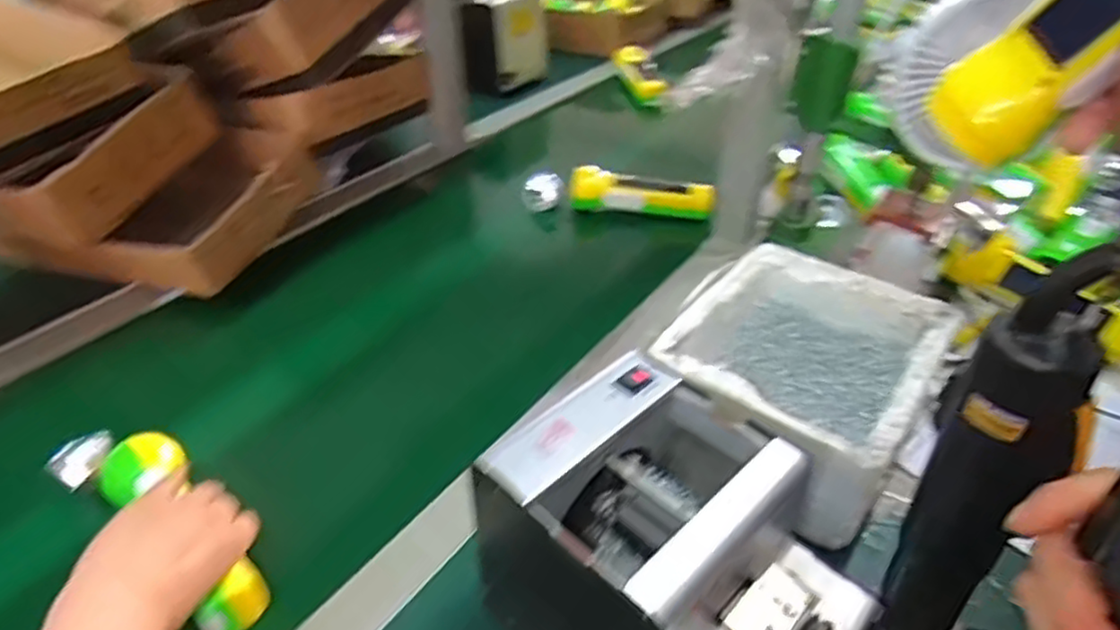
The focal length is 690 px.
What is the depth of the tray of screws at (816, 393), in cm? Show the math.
Edges: (937, 300), (812, 544)
Real size ≈ 21.1 cm
Size in pixels = √((937 − 812)² + (544 − 300)²) = 274 px
Distance from the camera = focal length × real size ÷ size in pixels = 690 × 21.1 ÷ 274 = 53.1 cm
